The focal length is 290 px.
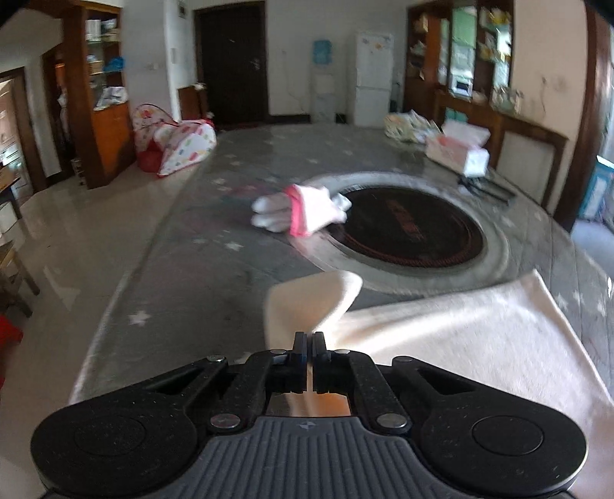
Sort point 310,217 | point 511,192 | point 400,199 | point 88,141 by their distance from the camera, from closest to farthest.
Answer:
point 310,217
point 400,199
point 511,192
point 88,141

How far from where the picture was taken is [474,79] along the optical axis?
83.27 inches

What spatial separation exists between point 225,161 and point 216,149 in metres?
0.119

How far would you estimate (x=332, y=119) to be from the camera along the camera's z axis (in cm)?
380.5

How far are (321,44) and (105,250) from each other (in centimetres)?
377.1

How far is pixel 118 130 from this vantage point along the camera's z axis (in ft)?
8.057

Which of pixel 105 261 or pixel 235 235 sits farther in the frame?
pixel 105 261

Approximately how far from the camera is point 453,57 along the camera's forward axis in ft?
8.885

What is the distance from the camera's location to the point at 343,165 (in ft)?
1.730

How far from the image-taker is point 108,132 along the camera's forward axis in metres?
2.282

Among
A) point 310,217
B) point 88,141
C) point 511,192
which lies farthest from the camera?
point 88,141

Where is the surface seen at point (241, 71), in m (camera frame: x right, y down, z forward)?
(-0.997, -2.914, 3.384)

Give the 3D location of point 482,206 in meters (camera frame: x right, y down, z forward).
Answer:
(0.292, -0.106, 0.409)

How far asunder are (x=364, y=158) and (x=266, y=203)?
32.2 centimetres

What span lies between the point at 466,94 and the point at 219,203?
4.079 metres

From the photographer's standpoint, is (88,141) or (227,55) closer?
(88,141)

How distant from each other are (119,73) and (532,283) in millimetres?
4014

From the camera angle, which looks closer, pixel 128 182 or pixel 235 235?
pixel 235 235

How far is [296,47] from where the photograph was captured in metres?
3.164

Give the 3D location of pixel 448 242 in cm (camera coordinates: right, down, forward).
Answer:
(17.7, -3.5, 33.2)

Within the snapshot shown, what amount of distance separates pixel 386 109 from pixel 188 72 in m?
2.835

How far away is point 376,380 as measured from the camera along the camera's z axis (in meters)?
0.079

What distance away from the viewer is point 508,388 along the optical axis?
0.547 ft
